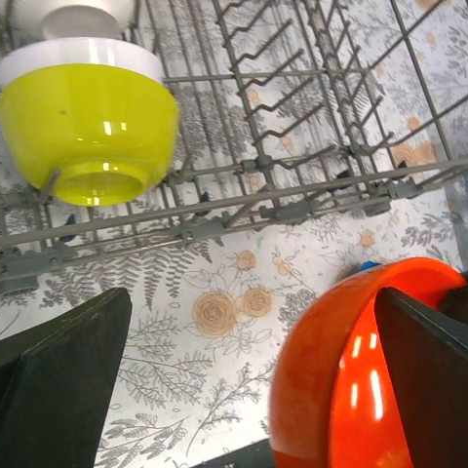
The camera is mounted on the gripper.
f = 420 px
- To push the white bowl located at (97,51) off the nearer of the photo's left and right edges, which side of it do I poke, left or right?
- right
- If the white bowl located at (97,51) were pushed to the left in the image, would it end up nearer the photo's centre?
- no
